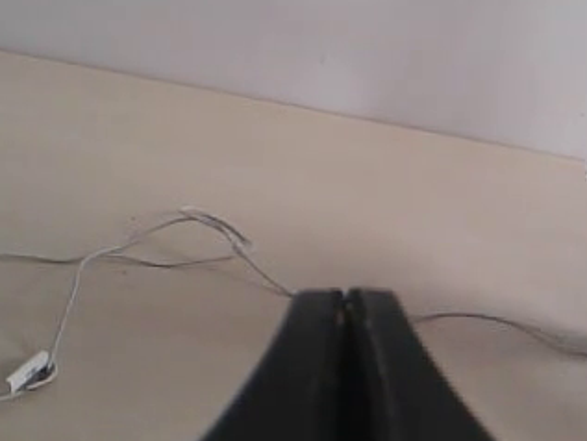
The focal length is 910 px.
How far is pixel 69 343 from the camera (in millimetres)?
442

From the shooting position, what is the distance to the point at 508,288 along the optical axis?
592 mm

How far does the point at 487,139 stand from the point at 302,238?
287 millimetres

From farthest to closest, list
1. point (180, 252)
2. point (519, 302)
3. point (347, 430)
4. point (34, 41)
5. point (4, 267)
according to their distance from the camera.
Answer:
point (34, 41) > point (519, 302) > point (180, 252) > point (4, 267) > point (347, 430)

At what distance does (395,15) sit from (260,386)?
25.45 inches

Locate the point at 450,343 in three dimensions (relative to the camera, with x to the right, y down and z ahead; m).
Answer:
(0.089, 0.069, 0.525)

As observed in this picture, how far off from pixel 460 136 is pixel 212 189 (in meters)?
0.280

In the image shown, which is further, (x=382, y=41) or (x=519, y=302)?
(x=382, y=41)

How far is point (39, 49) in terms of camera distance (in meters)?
0.678

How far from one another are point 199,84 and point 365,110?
14.1 cm

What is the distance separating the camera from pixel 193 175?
1.978ft

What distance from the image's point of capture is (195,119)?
67.0cm

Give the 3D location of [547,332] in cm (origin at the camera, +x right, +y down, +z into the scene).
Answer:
(15.5, 6.8, 56.0)

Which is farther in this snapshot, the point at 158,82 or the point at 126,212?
the point at 158,82

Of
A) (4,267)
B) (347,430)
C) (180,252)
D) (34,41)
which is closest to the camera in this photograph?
(347,430)

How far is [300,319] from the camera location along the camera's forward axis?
108 millimetres

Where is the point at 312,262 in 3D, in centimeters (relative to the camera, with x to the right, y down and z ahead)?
(1.1, 2.5, 55.4)

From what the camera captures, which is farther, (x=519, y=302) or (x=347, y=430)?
(x=519, y=302)

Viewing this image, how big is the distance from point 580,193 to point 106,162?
1.300ft

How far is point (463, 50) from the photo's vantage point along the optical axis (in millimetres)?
739

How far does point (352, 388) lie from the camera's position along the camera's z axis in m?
0.097

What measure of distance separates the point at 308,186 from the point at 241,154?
0.053m

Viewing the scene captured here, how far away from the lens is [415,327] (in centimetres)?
52.9
